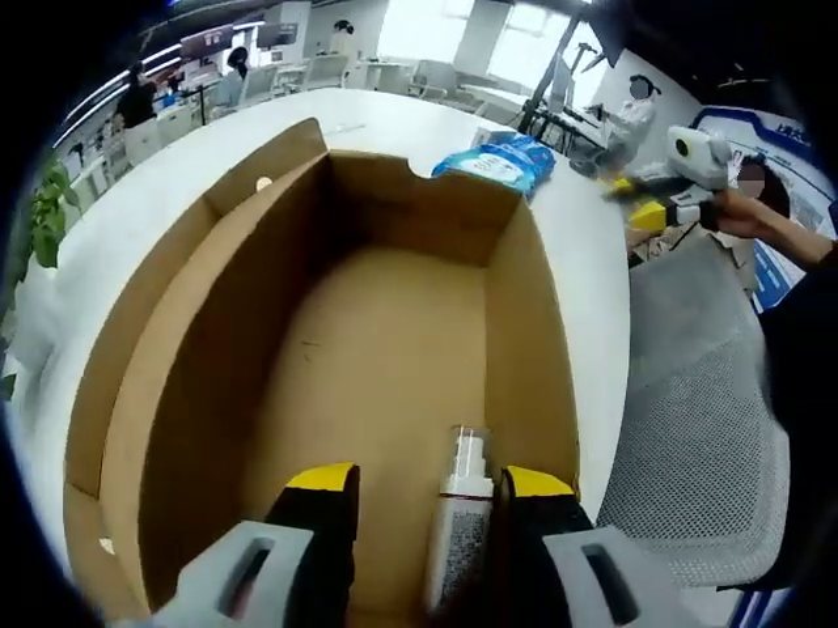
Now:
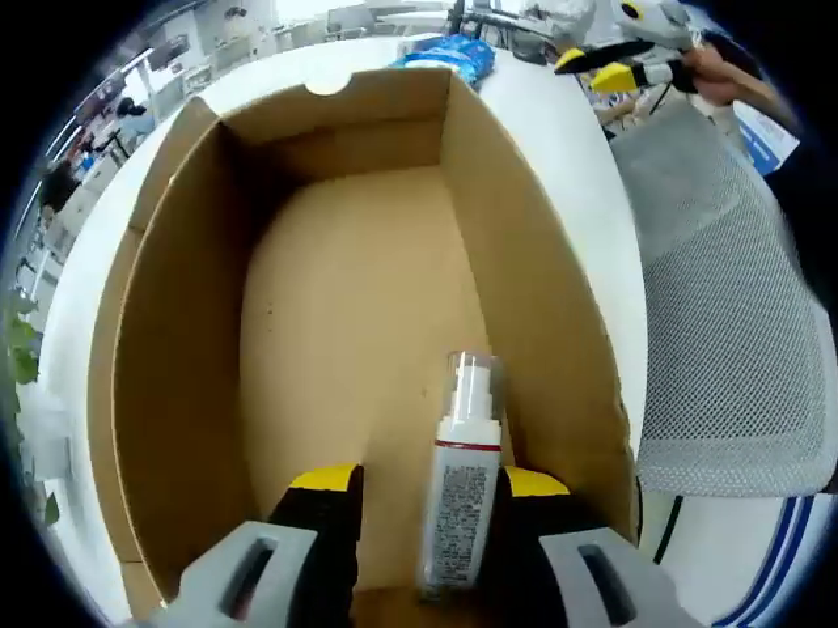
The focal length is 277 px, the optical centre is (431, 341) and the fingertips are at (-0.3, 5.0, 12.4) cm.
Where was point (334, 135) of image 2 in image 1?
[414, 211]
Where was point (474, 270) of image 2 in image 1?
[488, 368]
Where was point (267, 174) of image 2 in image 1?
[348, 219]
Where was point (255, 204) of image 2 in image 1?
[329, 241]
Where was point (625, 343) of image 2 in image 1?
[591, 452]
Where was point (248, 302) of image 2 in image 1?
[296, 326]
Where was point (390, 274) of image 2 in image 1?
[423, 350]
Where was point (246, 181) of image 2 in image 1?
[330, 217]
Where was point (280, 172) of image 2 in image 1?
[359, 222]
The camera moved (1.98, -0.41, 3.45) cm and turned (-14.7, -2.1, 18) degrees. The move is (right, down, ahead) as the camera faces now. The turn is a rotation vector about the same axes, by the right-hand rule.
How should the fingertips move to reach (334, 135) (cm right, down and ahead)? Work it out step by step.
Match in image 1: (414, 211)
Lens distortion: too large to triangulate
Depth ≈ 13.9 cm
Right of the camera ≈ -6.5 cm
Down from the camera ≈ -13.9 cm
Offset = (right, down, depth) - fingertips = (-6.5, -13.9, 13.9) - (-0.3, 5.0, 12.4) = (-6.2, -18.9, 1.5) cm
Is that point where the fingertips would close? no
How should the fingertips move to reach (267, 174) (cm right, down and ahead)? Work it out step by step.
Match in image 1: (348, 219)
Lens distortion: too large to triangulate
Depth ≈ 15.0 cm
Right of the camera ≈ -12.1 cm
Down from the camera ≈ -12.3 cm
Offset = (right, down, depth) - fingertips = (-12.1, -12.3, 15.0) - (-0.3, 5.0, 12.4) = (-11.8, -17.3, 2.6) cm
Is that point where the fingertips would close? no
